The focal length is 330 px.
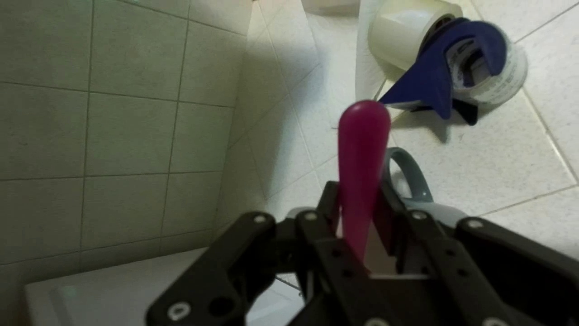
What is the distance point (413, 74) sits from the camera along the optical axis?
0.806 ft

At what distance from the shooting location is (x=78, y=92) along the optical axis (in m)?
0.385

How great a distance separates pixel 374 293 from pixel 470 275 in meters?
0.028

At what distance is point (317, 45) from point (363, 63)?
10.7 centimetres

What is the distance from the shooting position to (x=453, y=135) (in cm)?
28.1

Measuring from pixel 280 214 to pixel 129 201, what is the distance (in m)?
0.217

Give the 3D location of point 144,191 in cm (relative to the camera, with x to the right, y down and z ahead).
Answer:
(-21.4, 4.0, 48.2)

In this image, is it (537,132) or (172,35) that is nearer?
(537,132)

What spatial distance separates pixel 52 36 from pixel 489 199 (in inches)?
17.66

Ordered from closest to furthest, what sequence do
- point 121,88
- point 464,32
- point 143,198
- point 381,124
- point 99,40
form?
point 381,124, point 464,32, point 99,40, point 121,88, point 143,198

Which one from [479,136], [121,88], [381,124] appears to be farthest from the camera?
[121,88]

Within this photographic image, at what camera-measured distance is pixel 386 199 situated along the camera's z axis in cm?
14.3

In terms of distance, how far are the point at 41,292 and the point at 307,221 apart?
395 mm

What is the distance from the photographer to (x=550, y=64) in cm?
23.2

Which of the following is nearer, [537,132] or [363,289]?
[363,289]

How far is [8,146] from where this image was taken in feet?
1.181

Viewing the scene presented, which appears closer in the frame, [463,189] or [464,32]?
[464,32]

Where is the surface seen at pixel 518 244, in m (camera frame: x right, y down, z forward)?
(0.073, 0.026, 0.108)

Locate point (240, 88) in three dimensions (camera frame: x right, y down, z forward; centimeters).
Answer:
(-8.0, -11.7, 51.6)

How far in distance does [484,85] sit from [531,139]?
0.208 ft

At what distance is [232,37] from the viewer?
0.487m

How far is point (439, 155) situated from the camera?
0.949 feet

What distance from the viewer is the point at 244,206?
1.687 ft
